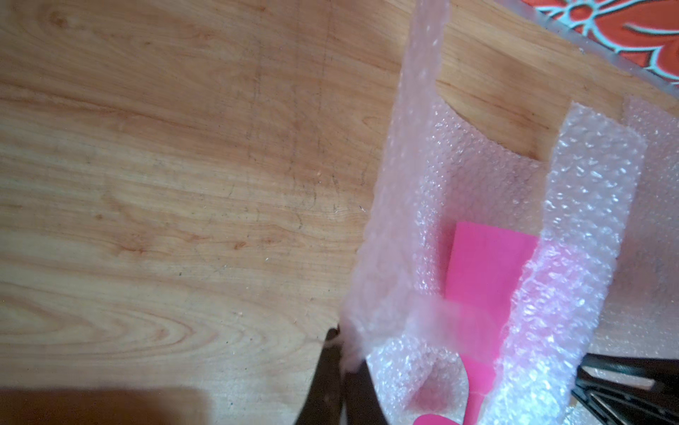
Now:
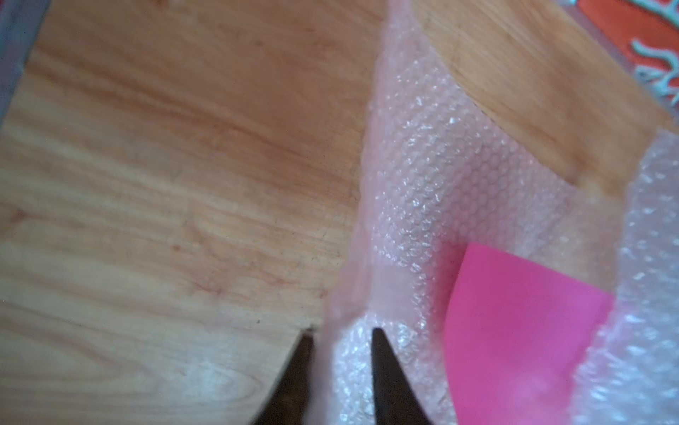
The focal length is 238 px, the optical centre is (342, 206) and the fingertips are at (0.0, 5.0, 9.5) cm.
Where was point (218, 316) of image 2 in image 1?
[143, 271]
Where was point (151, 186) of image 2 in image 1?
[72, 168]
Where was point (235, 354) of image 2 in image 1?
[163, 304]
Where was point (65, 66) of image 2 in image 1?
out of view
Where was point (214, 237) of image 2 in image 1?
[130, 205]
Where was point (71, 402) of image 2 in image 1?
[26, 352]
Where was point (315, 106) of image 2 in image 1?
[204, 86]
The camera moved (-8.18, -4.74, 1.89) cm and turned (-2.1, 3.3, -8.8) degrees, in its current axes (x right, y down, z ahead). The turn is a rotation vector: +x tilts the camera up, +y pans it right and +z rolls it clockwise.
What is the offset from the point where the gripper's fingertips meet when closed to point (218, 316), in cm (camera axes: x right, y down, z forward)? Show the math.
Match in image 1: (143, 271)
Lens distortion: small
Without the rotation = (143, 271) rotated by (2.1, -3.3, 8.8) degrees = (113, 231)
Disparity in x = 113 − 218 = -105 px
Pixels from centre = 113 − 342 = -229 px
Depth = (focal length × move right − pixels from centre × move ahead) ÷ disparity = (238 × (-8.18) − (-229) × 1.89) ÷ (-105) = (-1946.84 − (-432.81)) ÷ (-105) = -1514.03 ÷ (-105) = 14.4 cm
Right of the camera ≈ -7.4 cm
Down from the camera ≈ 6.3 cm
Offset = (right, down, depth) − fingertips = (-7.4, 6.3, 14.4) − (0.0, 5.0, 9.5) = (-7.4, 1.3, 4.9) cm
Is that point where the fingertips would close? no
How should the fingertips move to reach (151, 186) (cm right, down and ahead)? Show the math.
Match in image 1: (72, 168)
Lens distortion: small
Without the rotation = (72, 168) rotated by (2.1, -3.3, 8.8) degrees = (46, 111)
Disparity in x = 46 − 151 = -105 px
Pixels from centre = 46 − 342 = -296 px
Depth = (focal length × move right − pixels from centre × move ahead) ÷ disparity = (238 × (-8.18) − (-296) × 1.89) ÷ (-105) = (-1946.84 − (-559.44)) ÷ (-105) = -1387.4 ÷ (-105) = 13.2 cm
Right of the camera = (x − centre x) × depth ÷ focal length = (151 − 342) × 13.2 ÷ 238 = -10.6 cm
Down from the camera = (y − centre y) × depth ÷ focal length = (186 − 206) × 13.2 ÷ 238 = -1.1 cm
Offset = (right, down, depth) − fingertips = (-10.6, -1.1, 13.2) − (0.0, 5.0, 9.5) = (-10.6, -6.1, 3.7) cm
Is that point where the fingertips would close? no
